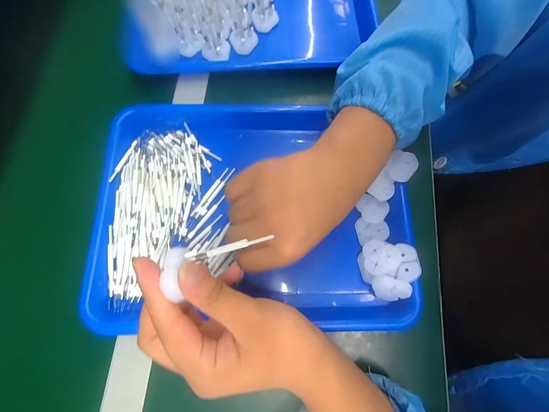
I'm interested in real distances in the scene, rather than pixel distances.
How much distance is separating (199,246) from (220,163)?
102 mm

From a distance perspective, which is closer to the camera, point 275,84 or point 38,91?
point 275,84

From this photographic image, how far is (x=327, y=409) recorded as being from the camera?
0.592 feet

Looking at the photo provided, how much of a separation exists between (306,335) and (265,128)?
9.42 inches

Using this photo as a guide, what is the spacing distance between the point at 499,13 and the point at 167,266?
1.099ft

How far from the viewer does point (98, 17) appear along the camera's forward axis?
69.9 cm

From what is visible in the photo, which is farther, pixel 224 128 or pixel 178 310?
pixel 224 128

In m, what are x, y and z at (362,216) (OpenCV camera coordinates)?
(0.098, 0.013, 0.284)

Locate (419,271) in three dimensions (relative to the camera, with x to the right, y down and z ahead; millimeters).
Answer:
(142, 65, 246)

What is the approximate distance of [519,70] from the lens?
0.235 metres

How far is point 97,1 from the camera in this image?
0.663m

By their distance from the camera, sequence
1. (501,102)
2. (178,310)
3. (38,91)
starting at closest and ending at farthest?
(178,310), (501,102), (38,91)

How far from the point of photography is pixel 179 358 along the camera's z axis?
0.157m

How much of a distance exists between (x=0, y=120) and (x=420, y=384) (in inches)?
42.18

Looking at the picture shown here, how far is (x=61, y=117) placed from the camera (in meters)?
0.798

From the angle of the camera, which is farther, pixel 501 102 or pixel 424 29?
pixel 501 102

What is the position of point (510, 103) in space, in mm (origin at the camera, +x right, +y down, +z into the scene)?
(234, -102, 251)

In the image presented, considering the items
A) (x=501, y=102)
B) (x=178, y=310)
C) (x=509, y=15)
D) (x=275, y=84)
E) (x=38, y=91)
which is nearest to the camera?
(x=178, y=310)

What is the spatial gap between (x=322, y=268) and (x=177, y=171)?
0.202 m

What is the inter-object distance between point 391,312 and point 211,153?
0.265m

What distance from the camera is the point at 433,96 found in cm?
24.1

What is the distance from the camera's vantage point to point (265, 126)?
1.051 feet

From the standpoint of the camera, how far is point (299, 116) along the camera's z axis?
0.313 m
